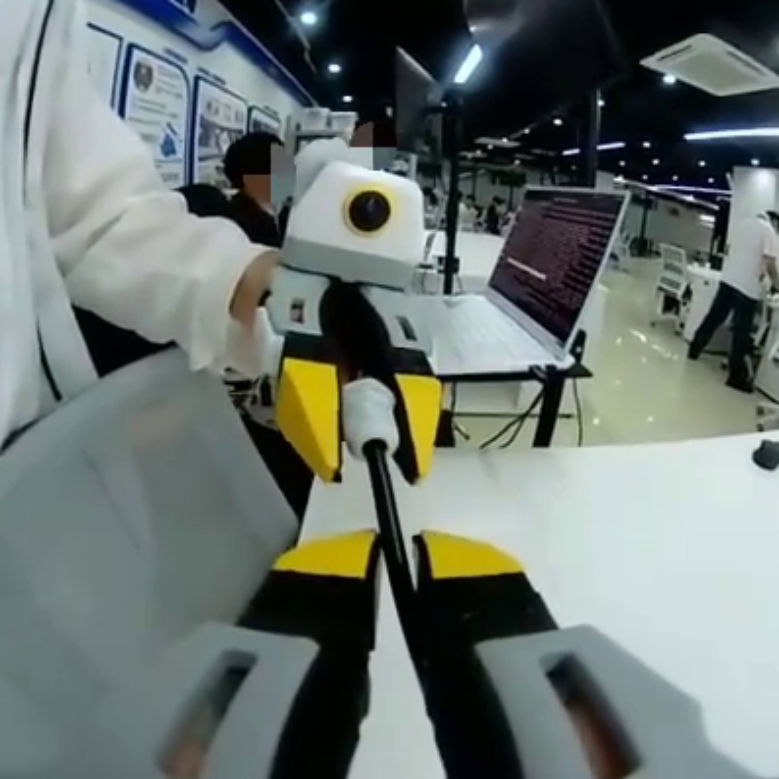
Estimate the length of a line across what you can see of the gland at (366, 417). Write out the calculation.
True size ≈ 1.9 cm
Endpoints: (341, 421), (394, 414)
Apparent size = sqrt((394 - 341)^2 + (421 - 414)^2) = 53 px
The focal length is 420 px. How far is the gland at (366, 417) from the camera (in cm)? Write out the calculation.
Distance = focal length * true size / apparent size = 420 * 1.9 / 53 = 15.1 cm
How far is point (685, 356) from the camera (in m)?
3.31
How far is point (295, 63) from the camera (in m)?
3.31
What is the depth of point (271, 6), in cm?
228.0
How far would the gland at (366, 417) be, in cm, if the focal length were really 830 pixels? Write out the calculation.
Distance = focal length * true size / apparent size = 830 * 1.9 / 53 = 29.8 cm
